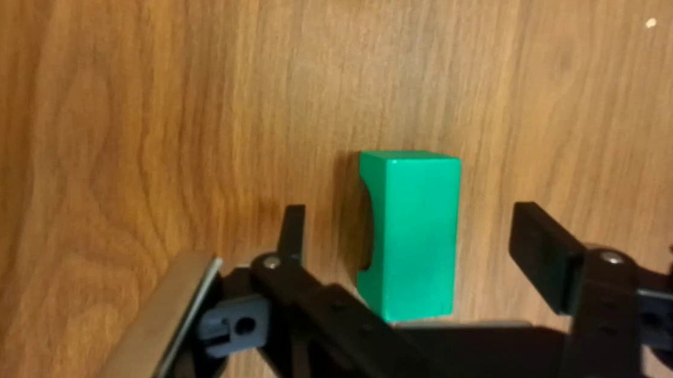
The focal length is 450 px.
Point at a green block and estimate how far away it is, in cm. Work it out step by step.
Location: (409, 177)
Opposite edges: (374, 235), (456, 237)
Size in the image = sqrt((456 - 374)**2 + (237 - 235)**2) = 82 px
True size ~ 3.2 cm
Distance = focal length * true size / size in the image = 450 * 3.2 / 82 = 17.6 cm
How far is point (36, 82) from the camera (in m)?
0.159
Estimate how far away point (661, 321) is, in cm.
11.4
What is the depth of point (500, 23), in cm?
20.0
